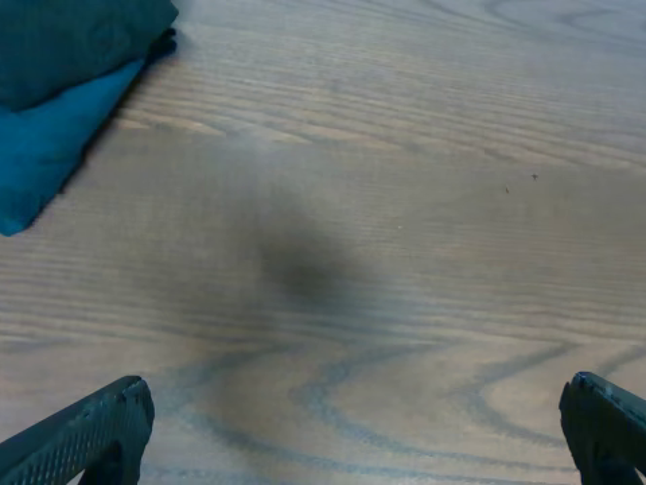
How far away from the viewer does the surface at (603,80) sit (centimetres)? 48.9 cm
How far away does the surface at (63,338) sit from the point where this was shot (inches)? 11.6 in
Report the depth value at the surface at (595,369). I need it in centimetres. 31.8 cm
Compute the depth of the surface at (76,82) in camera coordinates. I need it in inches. 13.2 in
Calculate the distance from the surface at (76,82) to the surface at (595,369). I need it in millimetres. 447 mm
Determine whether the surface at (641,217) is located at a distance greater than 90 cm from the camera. no
